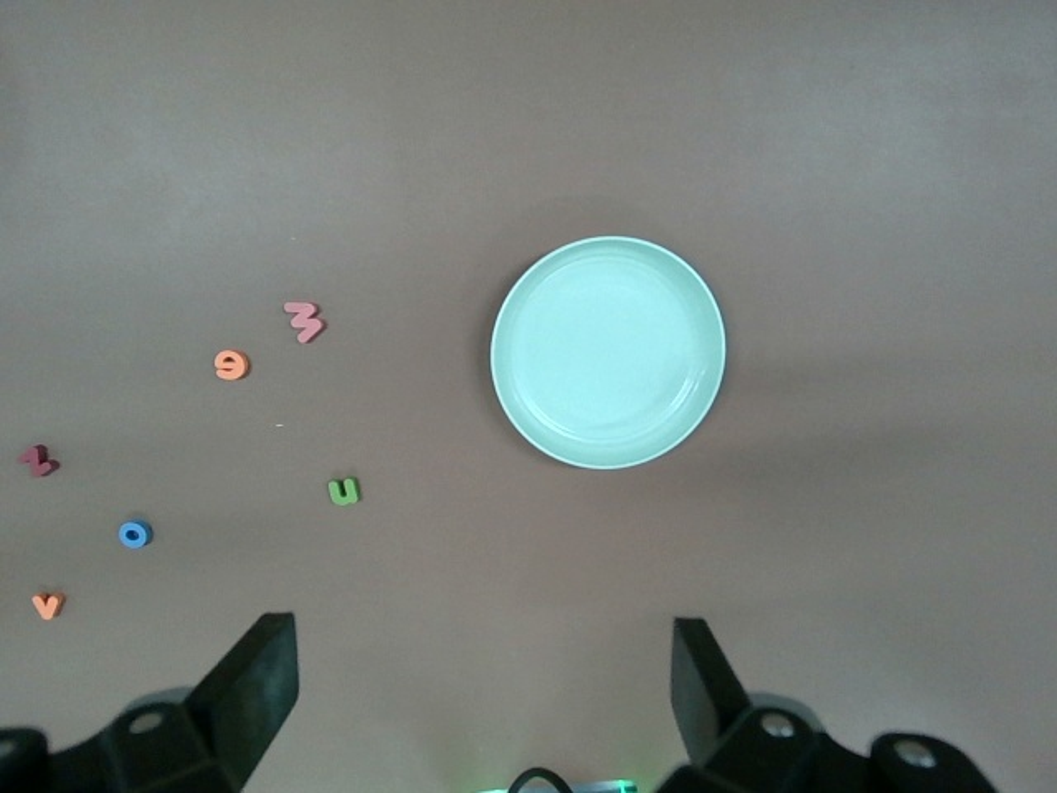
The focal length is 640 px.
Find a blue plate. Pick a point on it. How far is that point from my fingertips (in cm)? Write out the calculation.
Where the fingertips would meet: at (490, 631), depth ≈ 16.4 cm
Blue plate: at (606, 337), depth ≈ 55.6 cm
Forward = object depth - fingertip depth = 55.6 - 16.4 = 39.2 cm
Right of the fingertips ≈ 7.5 cm
Down from the fingertips ≈ -11.3 cm
Straight-line distance = sqrt(forward^2 + right^2 + down^2) = sqrt(39.2^2 + 7.5^2 + (-11.3)^2) = 41.5 cm
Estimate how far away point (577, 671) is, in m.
0.636
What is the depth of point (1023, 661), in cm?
65.0
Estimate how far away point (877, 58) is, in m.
0.515
